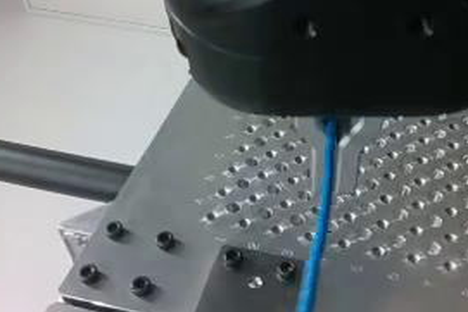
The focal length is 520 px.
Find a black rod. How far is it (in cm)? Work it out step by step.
Pixel: (82, 176)
Opposite edges: (20, 183), (27, 146)
Span in the image = √((27 − 20)² + (183 − 146)²) = 38 px
Real span ≈ 2.8 cm
Depth = focal length × real span / span in the image = 520 × 2.8 / 38 = 38.3 cm
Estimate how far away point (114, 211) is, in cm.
31.5
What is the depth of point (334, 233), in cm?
31.1
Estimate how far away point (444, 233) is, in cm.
31.3
